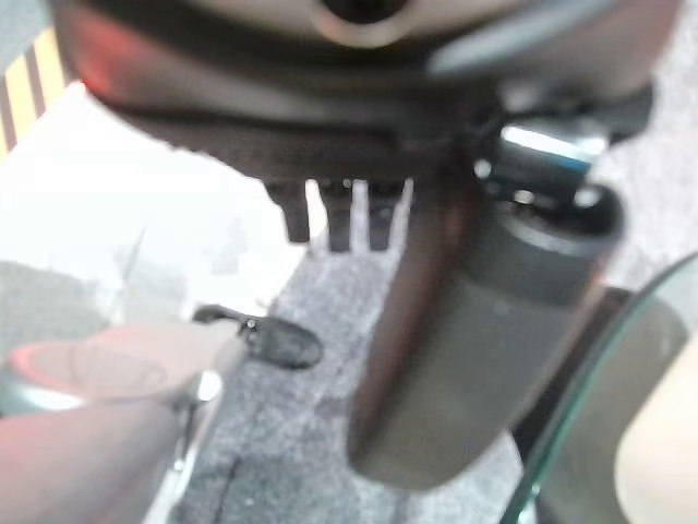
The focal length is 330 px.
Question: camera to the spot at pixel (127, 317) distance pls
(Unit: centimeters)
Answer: 46.1 centimeters, roughly.

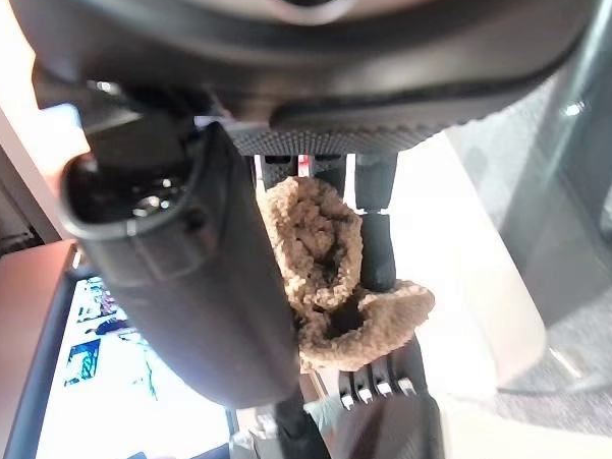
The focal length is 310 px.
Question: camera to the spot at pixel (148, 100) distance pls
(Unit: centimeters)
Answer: 4.8 centimeters, roughly.

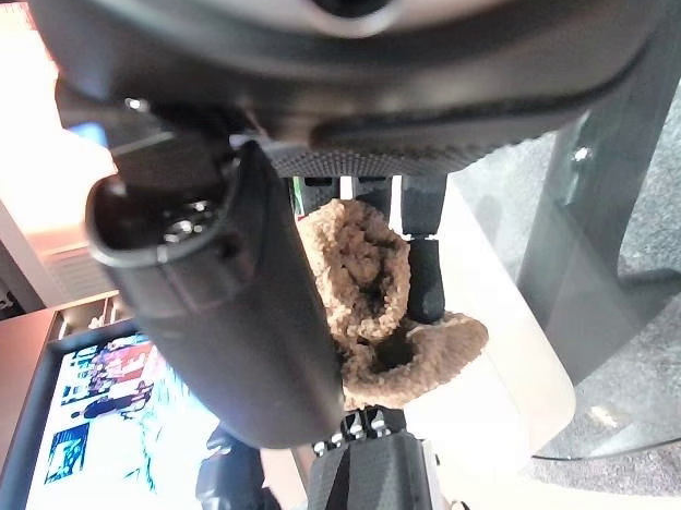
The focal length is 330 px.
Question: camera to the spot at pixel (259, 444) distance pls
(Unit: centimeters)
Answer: 8.2 centimeters, roughly.

